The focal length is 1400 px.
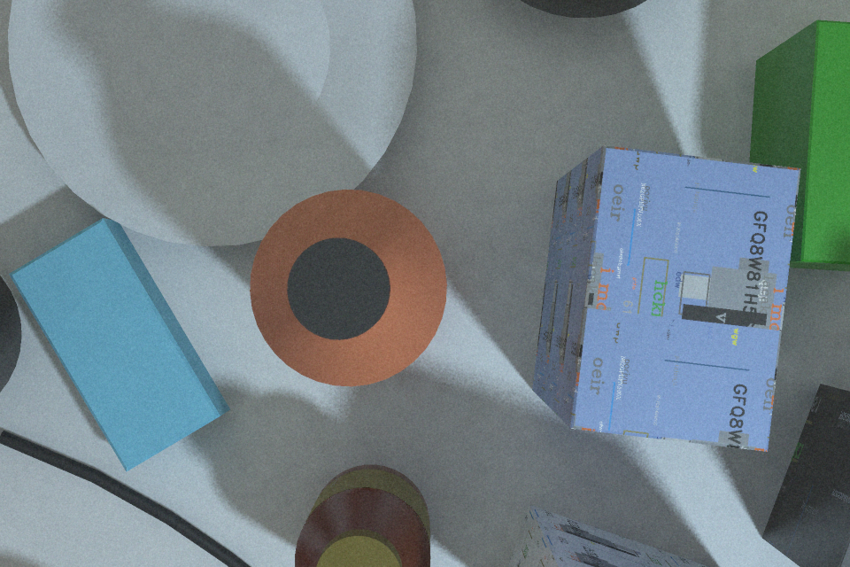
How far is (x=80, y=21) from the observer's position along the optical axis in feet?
1.906

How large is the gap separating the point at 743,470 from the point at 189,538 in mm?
234

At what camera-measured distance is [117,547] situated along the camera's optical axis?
0.590m

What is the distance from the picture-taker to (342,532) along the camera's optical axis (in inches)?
19.46

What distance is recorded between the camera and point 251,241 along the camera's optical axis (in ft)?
1.875

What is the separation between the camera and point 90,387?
0.559 m

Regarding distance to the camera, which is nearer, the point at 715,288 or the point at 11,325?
the point at 715,288

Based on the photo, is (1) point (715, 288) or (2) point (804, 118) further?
(2) point (804, 118)

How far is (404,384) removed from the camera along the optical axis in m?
0.590

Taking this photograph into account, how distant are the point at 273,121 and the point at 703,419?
24.0 centimetres

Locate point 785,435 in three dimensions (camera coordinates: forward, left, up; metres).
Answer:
(0.590, -0.152, -0.064)

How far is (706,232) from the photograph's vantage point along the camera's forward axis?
1.423ft

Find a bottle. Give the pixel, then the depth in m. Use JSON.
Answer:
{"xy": [348, 288], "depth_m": 0.411}

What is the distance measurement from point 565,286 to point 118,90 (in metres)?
0.214

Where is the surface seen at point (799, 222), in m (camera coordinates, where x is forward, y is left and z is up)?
(0.502, -0.134, 0.022)

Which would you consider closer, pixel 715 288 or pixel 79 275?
pixel 715 288

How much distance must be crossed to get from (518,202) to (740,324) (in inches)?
6.82

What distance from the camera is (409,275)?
444 mm
